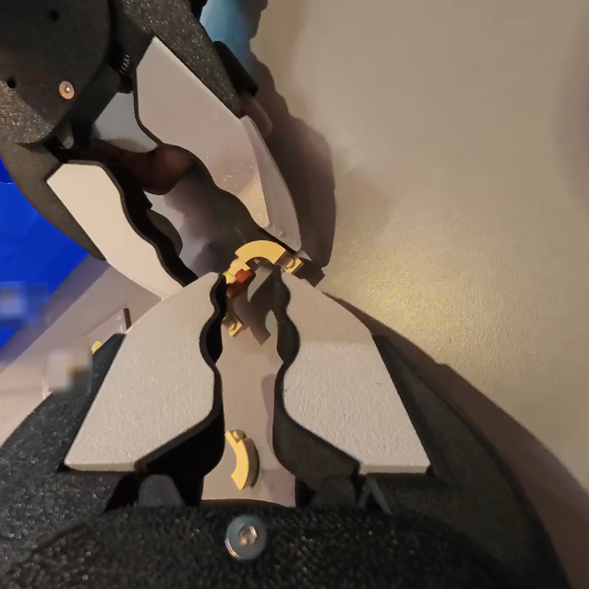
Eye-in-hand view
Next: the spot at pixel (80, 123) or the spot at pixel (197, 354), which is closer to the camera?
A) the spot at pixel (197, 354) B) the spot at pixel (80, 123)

A)

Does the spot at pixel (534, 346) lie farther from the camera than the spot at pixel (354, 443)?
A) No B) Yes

B)

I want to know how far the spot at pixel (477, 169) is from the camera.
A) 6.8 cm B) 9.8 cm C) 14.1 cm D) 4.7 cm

C)

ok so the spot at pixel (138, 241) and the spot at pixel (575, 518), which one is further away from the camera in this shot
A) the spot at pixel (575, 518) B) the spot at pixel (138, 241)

B)

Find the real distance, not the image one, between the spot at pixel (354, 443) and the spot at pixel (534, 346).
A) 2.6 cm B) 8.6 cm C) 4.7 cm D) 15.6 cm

B)

